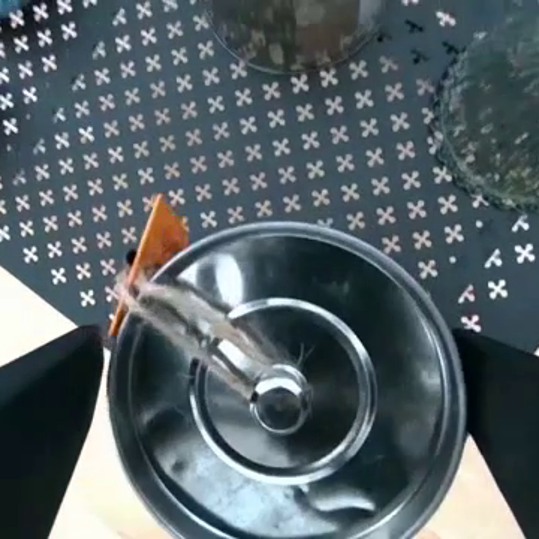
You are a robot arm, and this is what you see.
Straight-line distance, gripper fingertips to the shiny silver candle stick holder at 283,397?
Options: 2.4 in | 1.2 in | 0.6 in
0.6 in

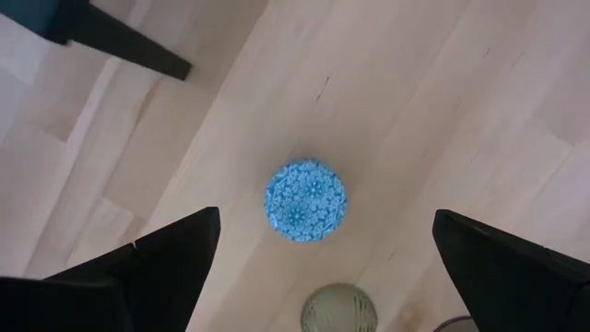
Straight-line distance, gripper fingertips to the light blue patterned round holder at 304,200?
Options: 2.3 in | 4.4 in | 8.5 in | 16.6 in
4.4 in

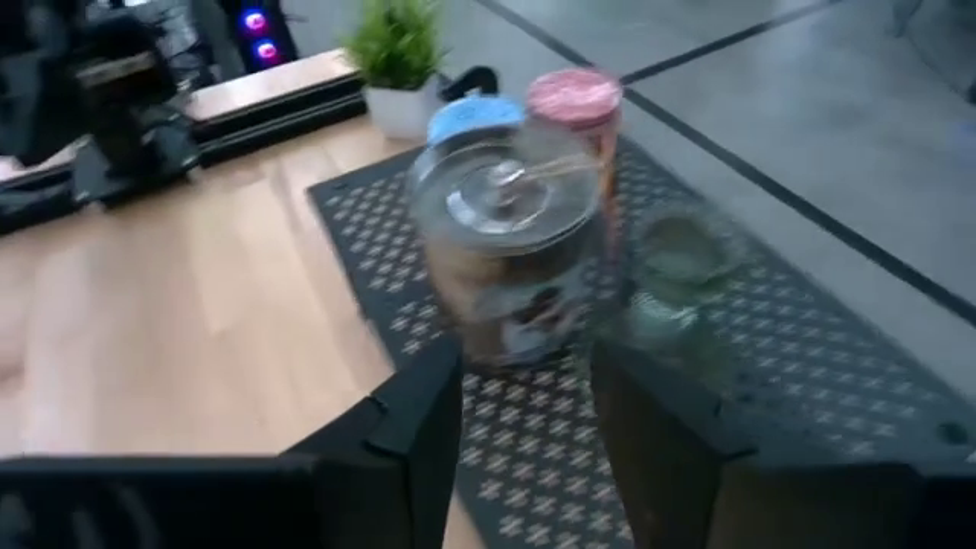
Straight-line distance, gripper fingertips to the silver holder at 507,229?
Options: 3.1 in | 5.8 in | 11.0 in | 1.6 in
3.1 in

